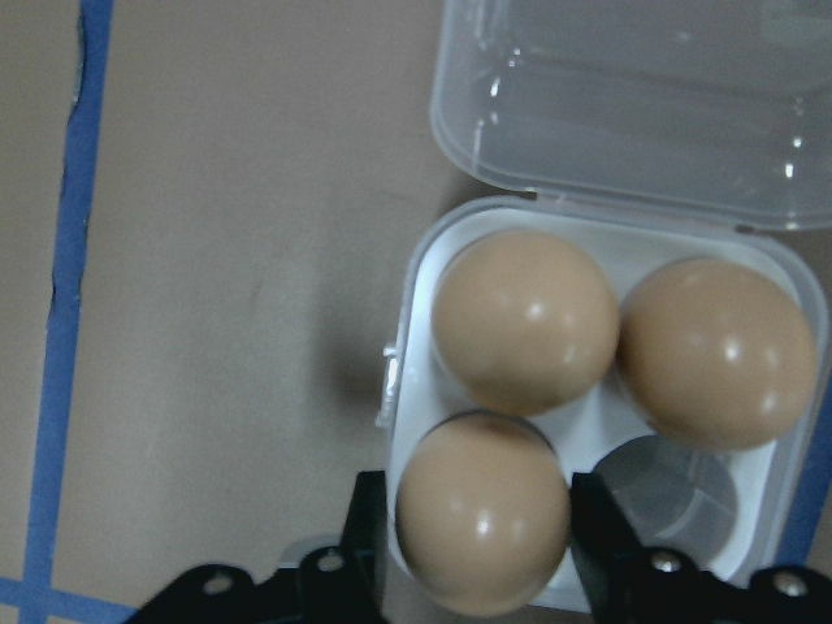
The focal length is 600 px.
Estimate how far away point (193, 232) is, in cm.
18.4
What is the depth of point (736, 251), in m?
0.141
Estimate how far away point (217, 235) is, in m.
0.184
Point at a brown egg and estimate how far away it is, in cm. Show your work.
Position in the image: (484, 494)
Opposite edges: (397, 514), (568, 514)
Span in the image = 568 - 397 = 171 px
Physical span ≈ 3.7 cm
Depth = focal length · physical span / span in the image = 600 · 3.7 / 171 = 13.0 cm
